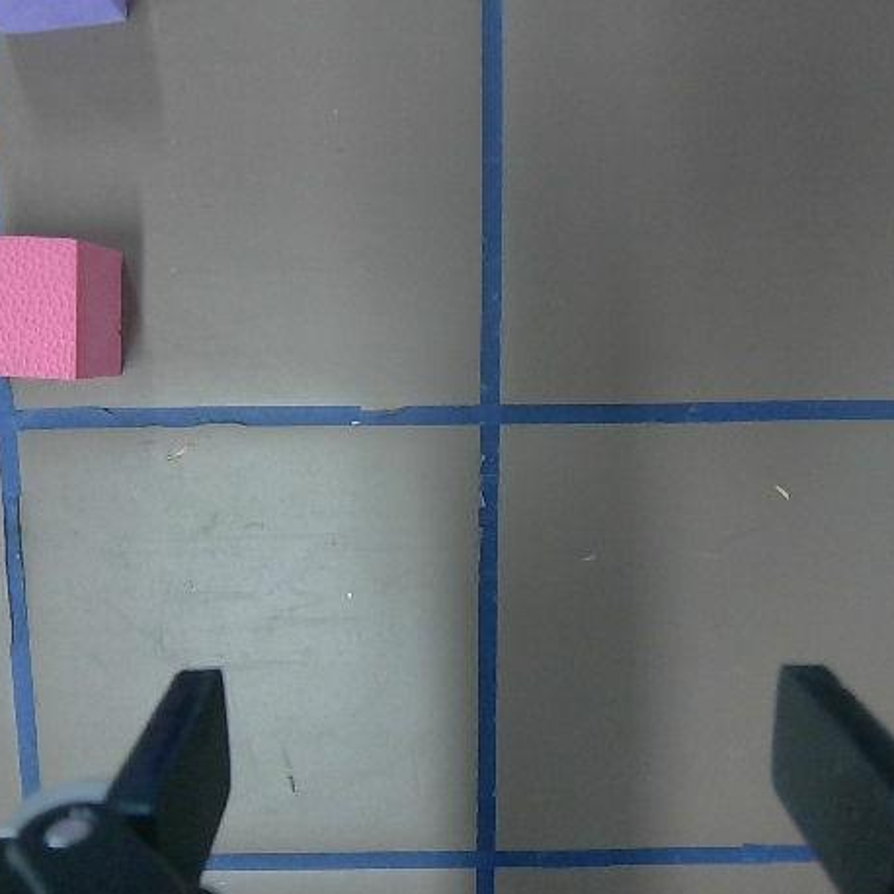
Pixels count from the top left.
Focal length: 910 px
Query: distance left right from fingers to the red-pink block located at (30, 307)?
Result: 18.7cm left.
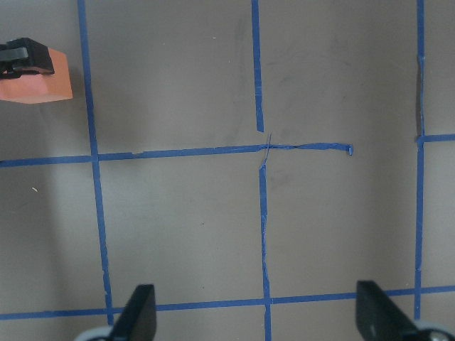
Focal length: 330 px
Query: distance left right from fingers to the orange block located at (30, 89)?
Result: 26.0cm left.
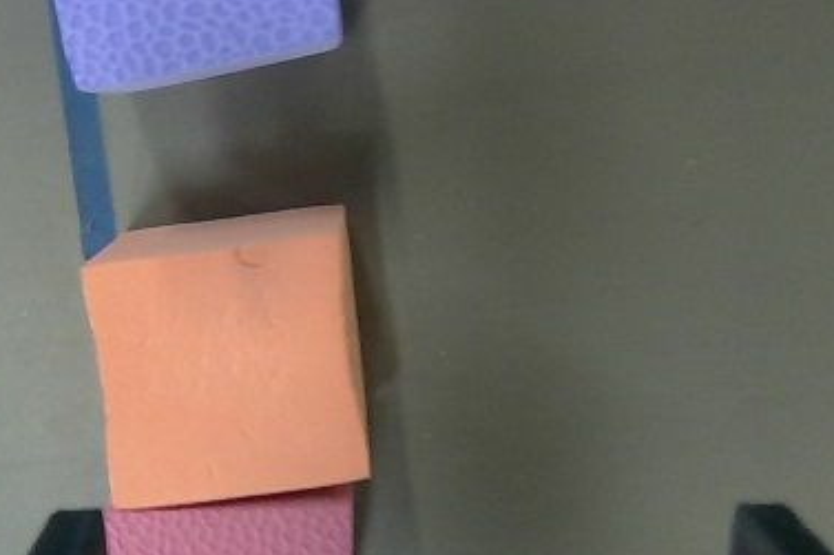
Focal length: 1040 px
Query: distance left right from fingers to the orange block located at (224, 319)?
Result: 4.0cm left.
